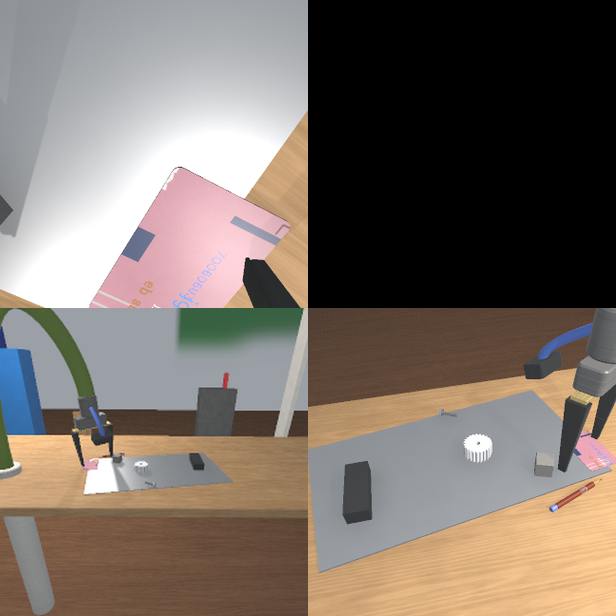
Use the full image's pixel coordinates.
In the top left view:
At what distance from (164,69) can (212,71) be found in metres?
0.02

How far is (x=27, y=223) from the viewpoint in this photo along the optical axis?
13.2 cm

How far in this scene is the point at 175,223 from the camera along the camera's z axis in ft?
0.42

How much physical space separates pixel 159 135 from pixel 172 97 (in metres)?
0.01

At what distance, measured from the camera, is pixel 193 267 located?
0.447 feet

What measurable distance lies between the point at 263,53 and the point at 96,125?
2.50 inches

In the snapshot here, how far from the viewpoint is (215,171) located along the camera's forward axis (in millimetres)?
121

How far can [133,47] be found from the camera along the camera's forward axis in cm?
10.5

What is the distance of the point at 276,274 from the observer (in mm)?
140

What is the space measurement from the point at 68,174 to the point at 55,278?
0.05 metres

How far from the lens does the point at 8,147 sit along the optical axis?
0.393 ft

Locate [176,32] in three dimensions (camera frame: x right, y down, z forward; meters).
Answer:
(0.007, -0.040, 0.103)

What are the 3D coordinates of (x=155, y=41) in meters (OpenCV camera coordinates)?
(0.000, -0.038, 0.105)

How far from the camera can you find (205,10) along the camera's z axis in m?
0.10
